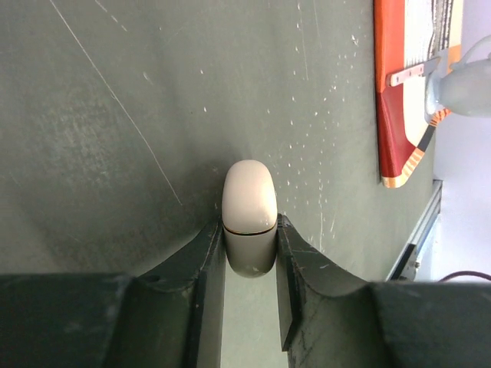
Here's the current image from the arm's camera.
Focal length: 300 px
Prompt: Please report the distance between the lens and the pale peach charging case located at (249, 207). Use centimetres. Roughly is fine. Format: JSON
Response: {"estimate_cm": 12}

